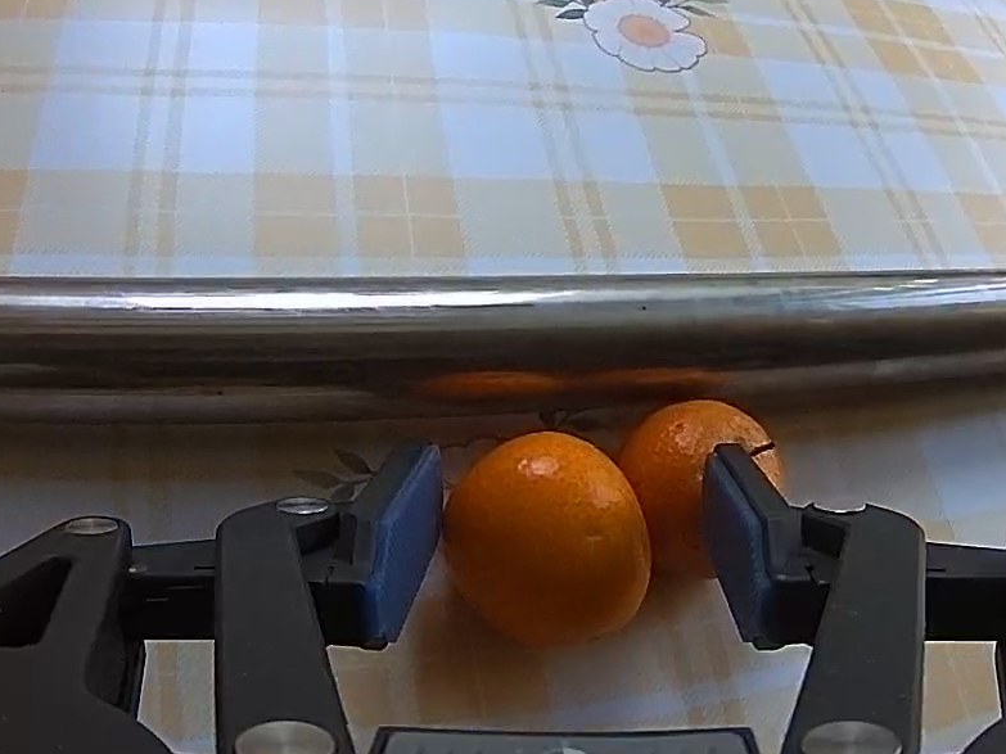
**Question:** After the metal pole seen at 260,351 and the orange seen at 545,536 trade places, the orange seen at 545,536 ends up on which side of where it started in the image, right or left?
**Answer:** Left

**Question:** Starting a slow upward pan at the bottom of the picture, which would a viewer see before the other: the orange seen at 545,536 or the metal pole seen at 260,351?
**Answer:** The orange

**Question:** Which half, top or bottom, does the metal pole seen at 260,351 occupy after the frame is given a three-quarter turn anticlockwise?
**Answer:** Top

**Question:** Viewed upside down, would the metal pole seen at 260,351 look lower in the photo than the orange seen at 545,536?
**Answer:** Yes

